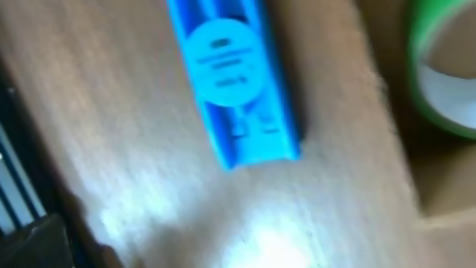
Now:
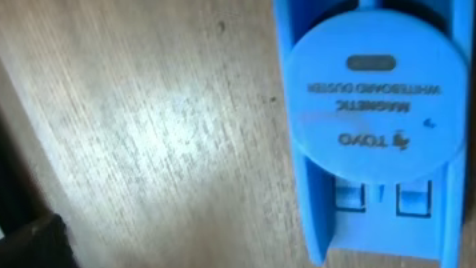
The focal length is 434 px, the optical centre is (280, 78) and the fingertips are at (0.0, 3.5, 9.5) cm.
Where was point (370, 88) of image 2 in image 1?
[222, 55]
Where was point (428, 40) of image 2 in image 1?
[240, 27]
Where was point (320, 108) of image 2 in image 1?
[204, 70]
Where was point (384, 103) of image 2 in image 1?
[230, 61]
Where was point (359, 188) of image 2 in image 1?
[241, 122]
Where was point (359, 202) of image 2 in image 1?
[243, 130]
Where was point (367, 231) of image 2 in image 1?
[252, 148]
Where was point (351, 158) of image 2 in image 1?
[223, 92]
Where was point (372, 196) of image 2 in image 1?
[248, 123]
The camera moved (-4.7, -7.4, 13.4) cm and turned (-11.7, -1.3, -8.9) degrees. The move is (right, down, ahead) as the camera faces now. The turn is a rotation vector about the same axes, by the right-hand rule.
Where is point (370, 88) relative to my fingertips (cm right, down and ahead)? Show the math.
In image 1: (222, 55)
Lens distortion: small
Without the rotation = (222, 55) rotated by (11.7, 1.3, 8.9) degrees = (242, -44)
Parallax in y = -44 − 88 = -132 px
Pixels from centre = -44 − 78 = -122 px
Depth = (focal length × move down − pixels from centre × move ahead) ÷ parallax = (434 × (-7.4) − (-122) × 13.4) ÷ (-132) = (-3211.6 − (-1634.8)) ÷ (-132) = -1576.8 ÷ (-132) = 11.9 cm
Right of the camera = (x − centre x) × depth ÷ focal length = (370 − 280) × 11.9 ÷ 434 = 2.5 cm
Down from the camera = (y − centre y) × depth ÷ focal length = (88 − 78) × 11.9 ÷ 434 = 0.3 cm
Offset = (right, down, depth) − fingertips = (2.5, 0.3, 11.9) − (0.0, 3.5, 9.5) = (2.5, -3.2, 2.4) cm
If I closed now, would that point be between the fingertips? no
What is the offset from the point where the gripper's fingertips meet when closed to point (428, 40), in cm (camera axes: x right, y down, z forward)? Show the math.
In image 1: (240, 27)
Lens distortion: small
Without the rotation = (240, 27) rotated by (11.7, 1.3, 8.9) degrees = (264, -71)
Parallax in x = 264 − 428 = -164 px
Pixels from centre = 264 − 280 = -16 px
Depth = (focal length × move right − pixels from centre × move ahead) ÷ parallax = (434 × (-4.7) − (-16) × 13.4) ÷ (-164) = (-2039.8 − (-214.4)) ÷ (-164) = -1825.4 ÷ (-164) = 11.1 cm
Right of the camera = (x − centre x) × depth ÷ focal length = (428 − 280) × 11.1 ÷ 434 = 3.8 cm
Down from the camera = (y − centre y) × depth ÷ focal length = (40 − 78) × 11.1 ÷ 434 = -1.0 cm
Offset = (right, down, depth) − fingertips = (3.8, -1.0, 11.1) − (0.0, 3.5, 9.5) = (3.8, -4.5, 1.6) cm
If I closed now, would that point be between the fingertips? no
